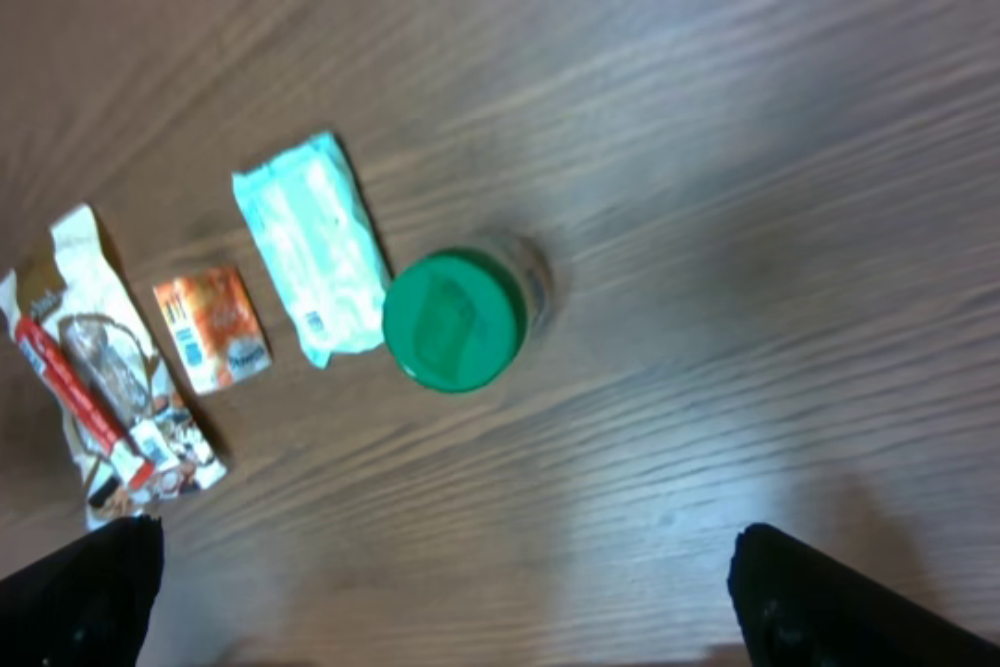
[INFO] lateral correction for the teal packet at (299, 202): Left
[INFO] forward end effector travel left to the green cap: 18.0 cm
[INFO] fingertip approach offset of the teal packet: 27.9 cm
